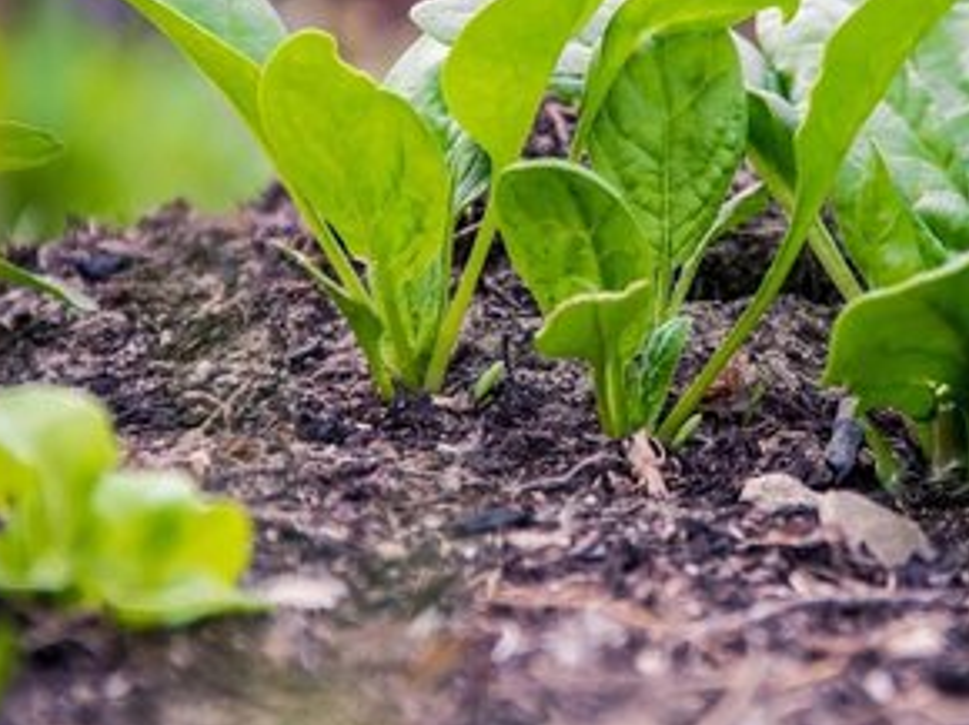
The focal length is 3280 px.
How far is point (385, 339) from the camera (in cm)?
58.7
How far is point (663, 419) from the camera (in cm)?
58.6
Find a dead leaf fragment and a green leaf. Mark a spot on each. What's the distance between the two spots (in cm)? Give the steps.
Dead leaf fragment: pixel (873, 529), depth ≈ 52.8 cm
Green leaf: pixel (853, 101), depth ≈ 54.0 cm
Difference in the image plane ≈ 6.9 cm
Depth difference = 54.0 − 52.8 = 1.2 cm
Straight-line distance = √(difference in the image plane² + depth difference²) = √(6.9² + 1.2²) = 7.0 cm
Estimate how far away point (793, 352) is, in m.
0.62
